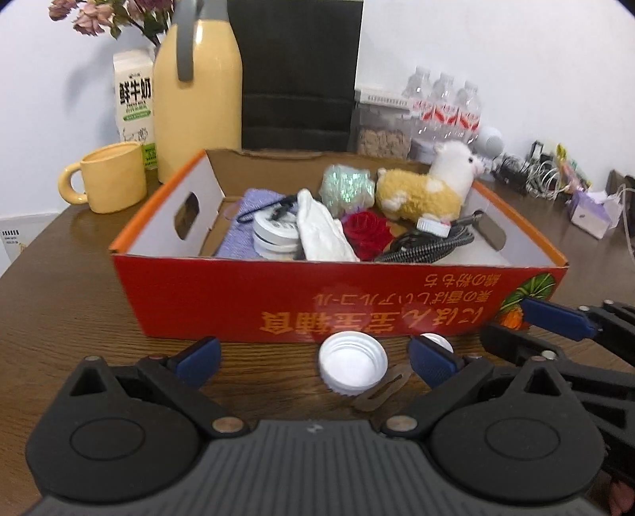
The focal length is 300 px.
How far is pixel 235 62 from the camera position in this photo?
342 millimetres

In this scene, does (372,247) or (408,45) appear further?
(408,45)

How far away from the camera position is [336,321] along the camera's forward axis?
178mm

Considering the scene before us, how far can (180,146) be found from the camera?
0.361 meters

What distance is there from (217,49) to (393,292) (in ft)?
1.255

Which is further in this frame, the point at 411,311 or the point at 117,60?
the point at 117,60

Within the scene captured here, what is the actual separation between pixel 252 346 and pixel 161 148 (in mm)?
344

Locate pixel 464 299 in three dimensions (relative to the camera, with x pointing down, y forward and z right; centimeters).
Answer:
(2.2, 17.8, 9.8)

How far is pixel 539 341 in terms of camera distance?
11.4cm

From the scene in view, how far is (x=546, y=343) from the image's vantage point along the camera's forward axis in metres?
0.110

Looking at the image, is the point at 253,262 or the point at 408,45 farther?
the point at 408,45

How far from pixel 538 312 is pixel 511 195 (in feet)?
1.743

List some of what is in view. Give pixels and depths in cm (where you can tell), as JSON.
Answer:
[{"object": "braided cable", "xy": [429, 248]}, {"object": "smaller white cap", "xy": [439, 340]}, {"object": "white cloth", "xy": [322, 234], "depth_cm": 21.4}, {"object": "plush alpaca", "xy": [425, 191], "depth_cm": 30.2}, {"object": "brown hair clip", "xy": [381, 391], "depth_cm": 16.7}, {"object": "milk carton", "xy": [133, 103], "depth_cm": 38.2}]

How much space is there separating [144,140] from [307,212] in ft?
1.347

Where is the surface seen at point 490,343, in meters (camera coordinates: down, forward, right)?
(0.046, 0.148, 0.102)

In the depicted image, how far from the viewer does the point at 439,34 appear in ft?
1.551

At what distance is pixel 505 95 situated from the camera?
1.804 ft

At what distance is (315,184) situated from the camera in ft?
1.182
